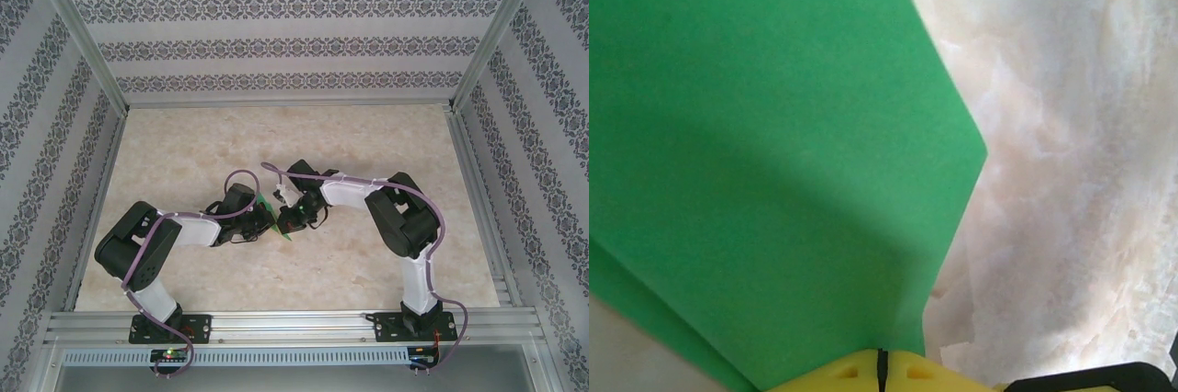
the depth at the paper at (754, 135) (centimeters)? Round it.
6 cm
What left-right and up-down translation of the end effector aligns it with the paper at (754, 135), leaving depth alone (centimeters)? Round it.
left 2 cm, then up 5 cm
